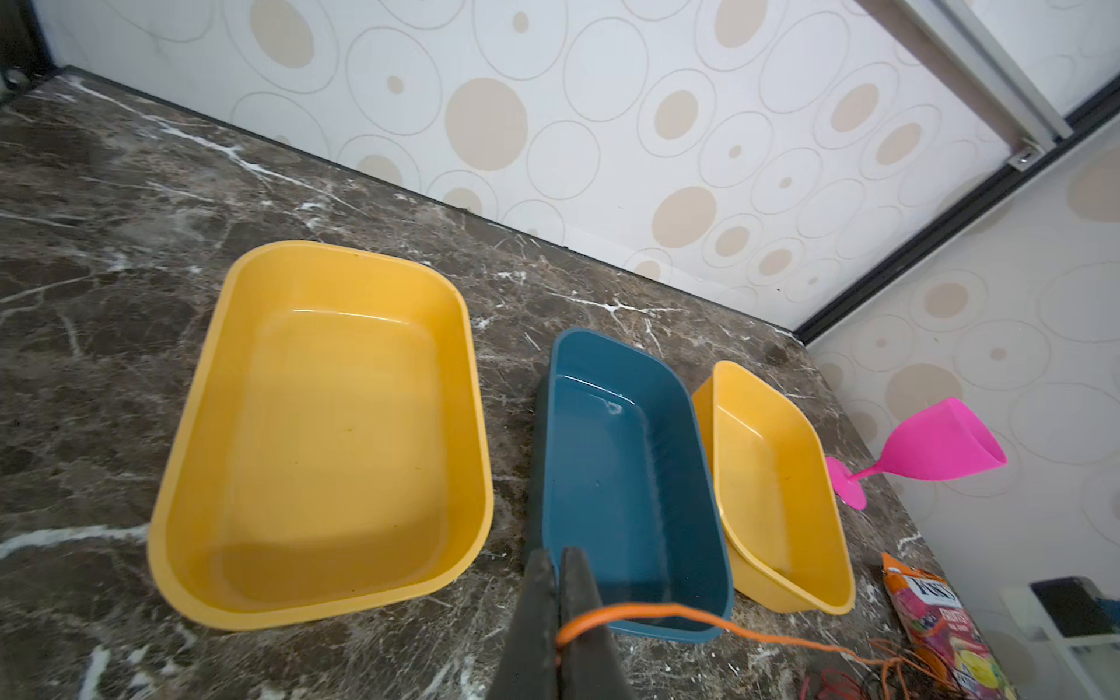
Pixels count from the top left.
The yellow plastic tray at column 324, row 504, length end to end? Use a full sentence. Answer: Tip to tip, the yellow plastic tray at column 324, row 504 measures about 9.5 in.
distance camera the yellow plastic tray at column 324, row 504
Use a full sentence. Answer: The distance from the camera to the yellow plastic tray at column 324, row 504 is 10.3 in.
